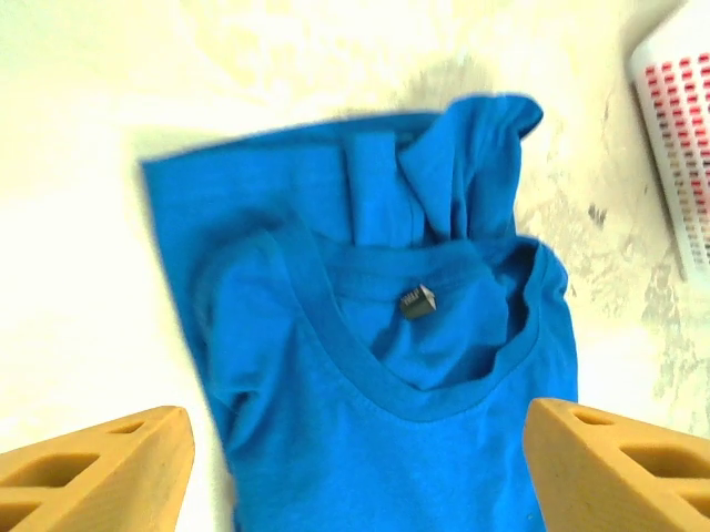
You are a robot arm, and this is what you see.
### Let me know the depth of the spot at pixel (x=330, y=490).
7.4 inches

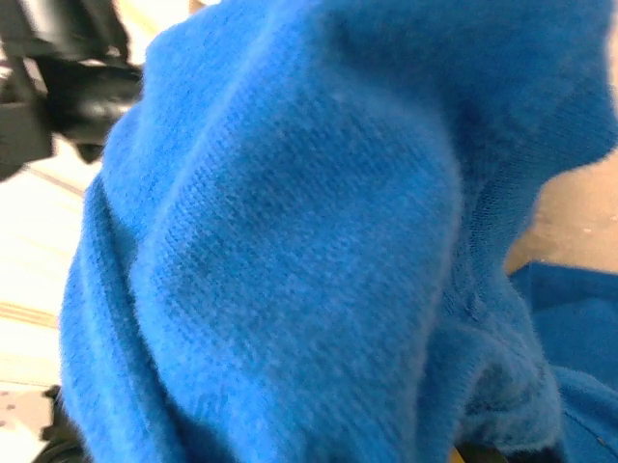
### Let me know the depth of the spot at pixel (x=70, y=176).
24.5 inches

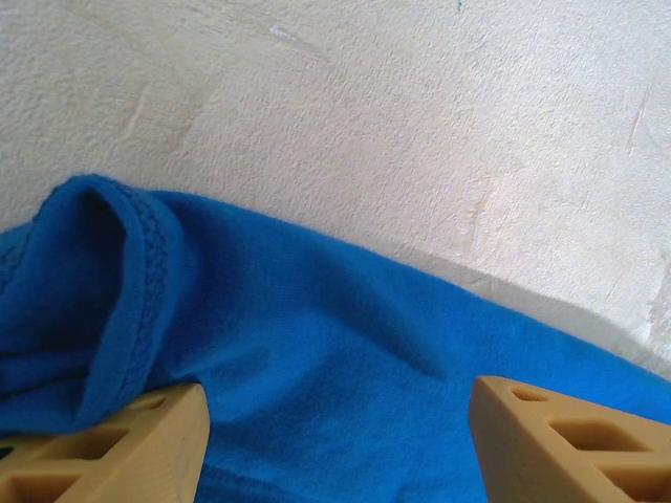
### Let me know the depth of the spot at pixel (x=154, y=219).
2.8 inches

